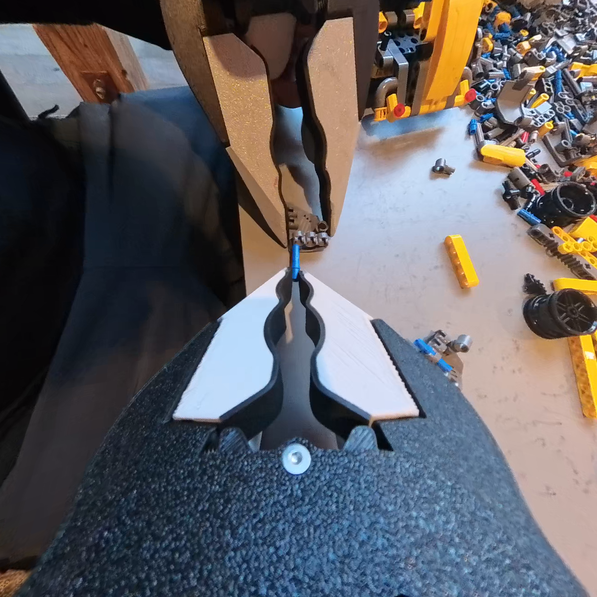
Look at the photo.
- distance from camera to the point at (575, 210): 18.9cm
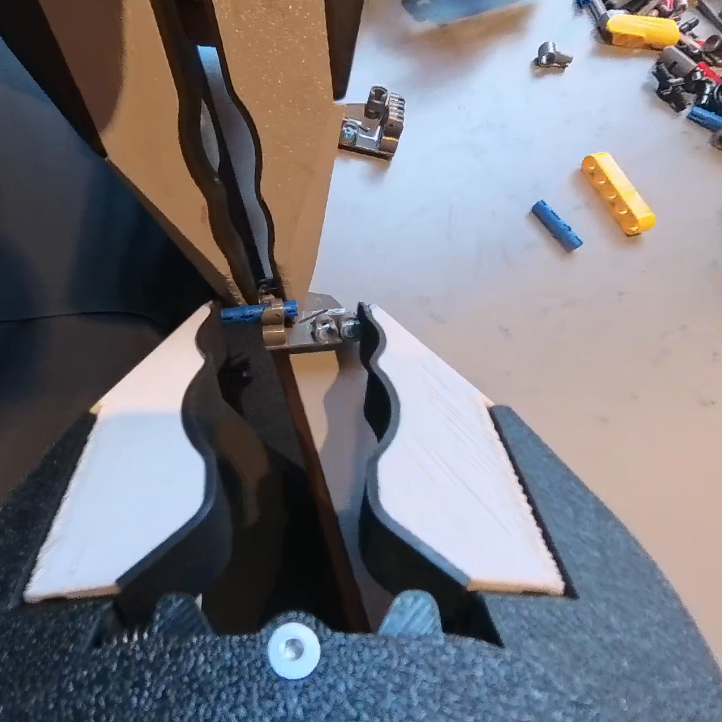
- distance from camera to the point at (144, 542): 6.3cm
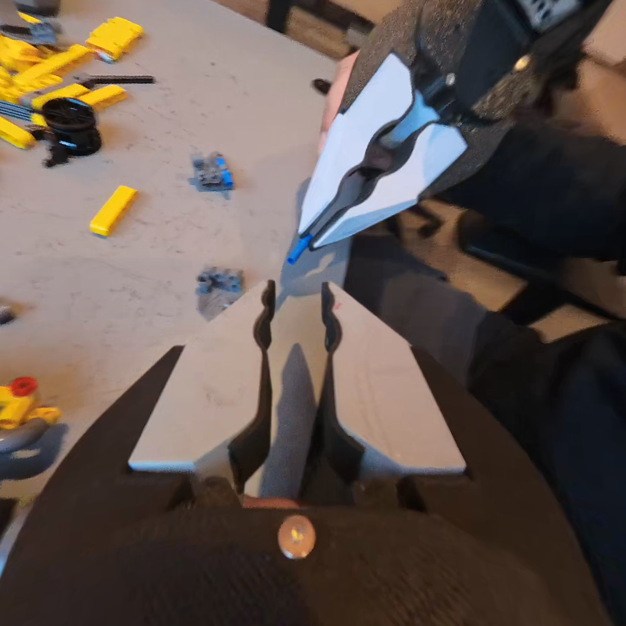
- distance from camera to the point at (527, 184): 31.7cm
